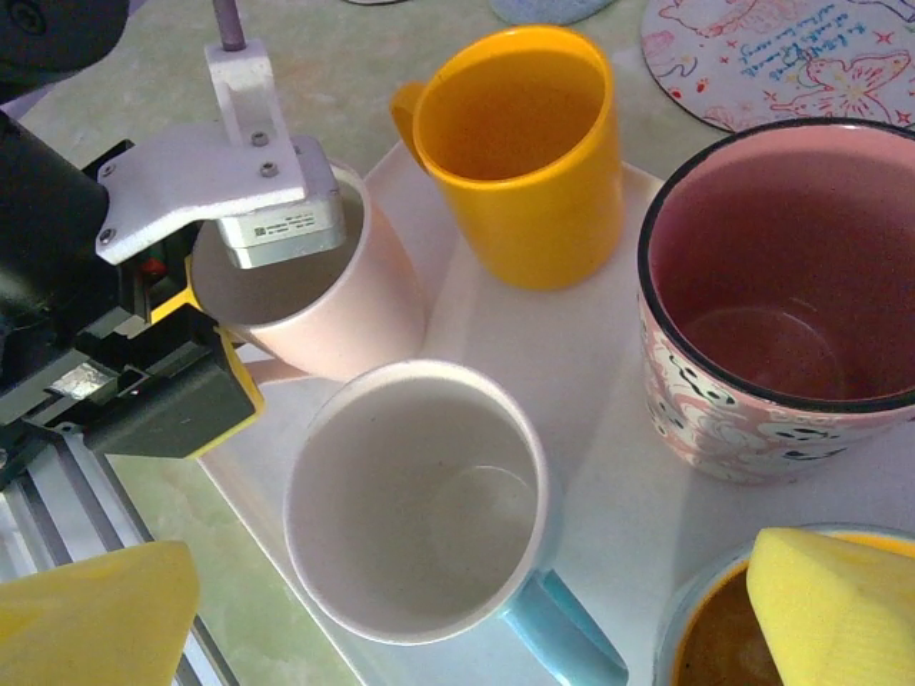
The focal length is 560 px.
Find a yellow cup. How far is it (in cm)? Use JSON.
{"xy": [522, 143], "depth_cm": 28.7}
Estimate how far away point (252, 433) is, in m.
0.309
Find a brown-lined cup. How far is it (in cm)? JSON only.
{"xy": [722, 645], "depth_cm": 20.5}
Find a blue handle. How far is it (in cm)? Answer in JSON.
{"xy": [568, 630], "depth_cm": 14.7}
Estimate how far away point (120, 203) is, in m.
0.178
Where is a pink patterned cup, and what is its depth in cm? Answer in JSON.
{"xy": [779, 300], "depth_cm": 23.6}
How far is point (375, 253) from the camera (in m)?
0.215
